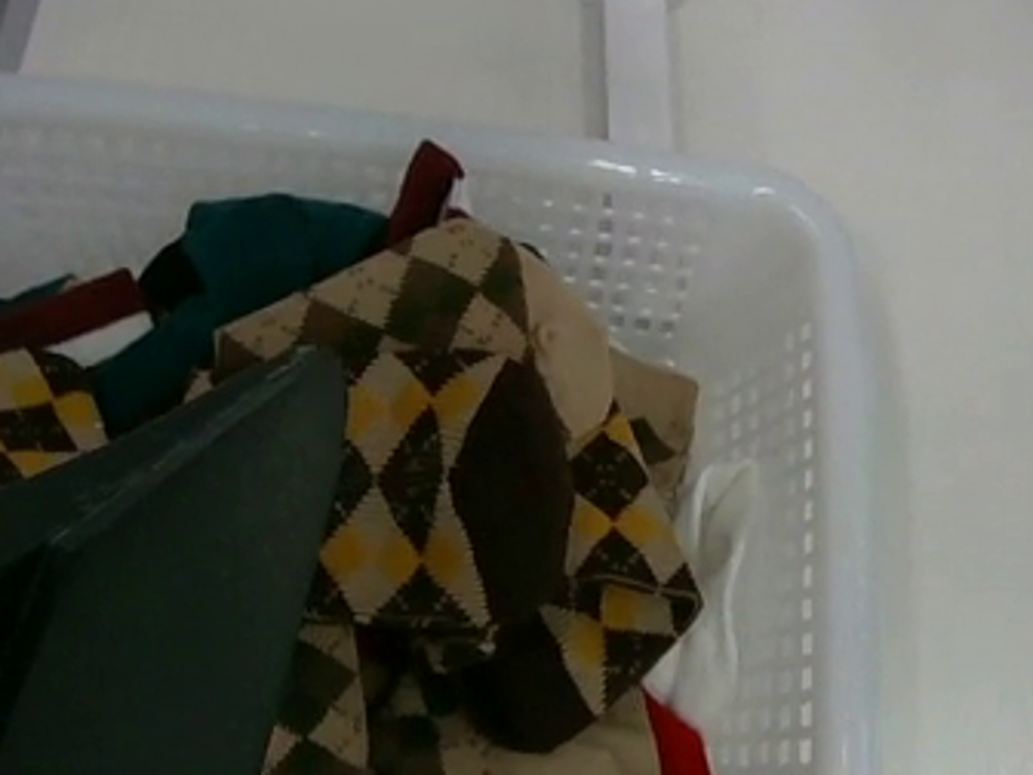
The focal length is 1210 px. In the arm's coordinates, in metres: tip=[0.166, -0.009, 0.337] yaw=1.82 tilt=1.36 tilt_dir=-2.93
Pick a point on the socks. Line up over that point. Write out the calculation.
Socks: at (690, 404)
Where the gripper would land: (563, 653)
Gap right in the picture ~ 0.048 m
Gap up in the picture ~ 0.102 m
Picture right, in the arm's axes = (cos(yaw), sin(yaw)) = (cos(1.82), sin(1.82)) = (-0.247, 0.969)
Picture up, in the arm's axes = (-sin(yaw), cos(yaw)) = (-0.969, -0.247)
Move = gap right * picture right + gap up * picture up = 0.048 * (-0.247, 0.969) + 0.102 * (-0.969, -0.247) = (-0.111, 0.021) m
New position = tip + move = (0.166, -0.009) + (-0.111, 0.021) = (0.055, 0.012) m
Distance to move = sqrt((-0.111)**2 + 0.021**2) = 0.113 m
Lined up to begin with (within 0.02 m)? 0.113 >= 0.02, so no
